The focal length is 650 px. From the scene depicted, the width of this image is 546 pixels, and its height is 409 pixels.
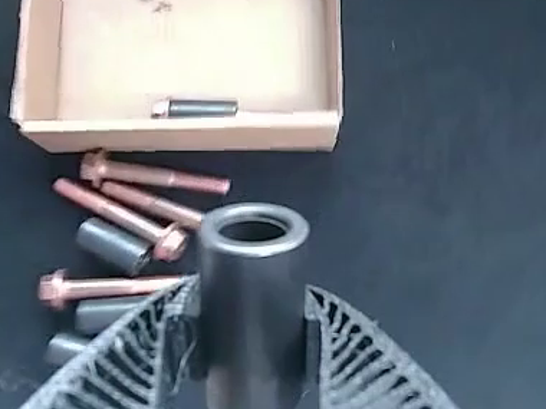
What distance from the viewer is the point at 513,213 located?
0.341 meters

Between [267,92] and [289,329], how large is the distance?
0.254 metres

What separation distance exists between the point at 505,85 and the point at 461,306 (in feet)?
0.405

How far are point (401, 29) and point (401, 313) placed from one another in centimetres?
15.9

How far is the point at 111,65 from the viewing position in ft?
1.205

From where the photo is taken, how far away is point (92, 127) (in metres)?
0.311

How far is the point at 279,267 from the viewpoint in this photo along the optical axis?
115 millimetres

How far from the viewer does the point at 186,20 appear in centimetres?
37.2

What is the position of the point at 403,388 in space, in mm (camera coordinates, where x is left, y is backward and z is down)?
(-20, -100, 28)

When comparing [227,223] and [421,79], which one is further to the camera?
[421,79]

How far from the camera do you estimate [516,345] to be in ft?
1.070

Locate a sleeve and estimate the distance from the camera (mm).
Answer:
(249, 345), 119 mm

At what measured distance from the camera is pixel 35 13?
33.1 cm

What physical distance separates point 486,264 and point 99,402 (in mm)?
275

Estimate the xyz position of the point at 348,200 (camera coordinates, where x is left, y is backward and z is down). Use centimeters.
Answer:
(-4.0, -34.7, -0.2)

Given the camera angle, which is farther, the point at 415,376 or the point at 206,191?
the point at 206,191

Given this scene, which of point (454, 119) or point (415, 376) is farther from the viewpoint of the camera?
point (454, 119)

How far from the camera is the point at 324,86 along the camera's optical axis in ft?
1.182
